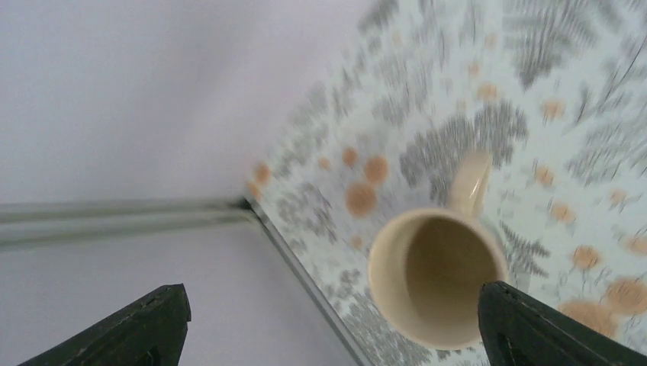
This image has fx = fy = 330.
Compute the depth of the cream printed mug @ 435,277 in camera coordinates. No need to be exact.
30 centimetres
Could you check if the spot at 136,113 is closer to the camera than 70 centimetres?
yes
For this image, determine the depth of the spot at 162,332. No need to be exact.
8 centimetres
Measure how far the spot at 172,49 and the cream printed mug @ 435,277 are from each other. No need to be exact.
31 centimetres
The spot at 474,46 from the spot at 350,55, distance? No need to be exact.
14 centimetres
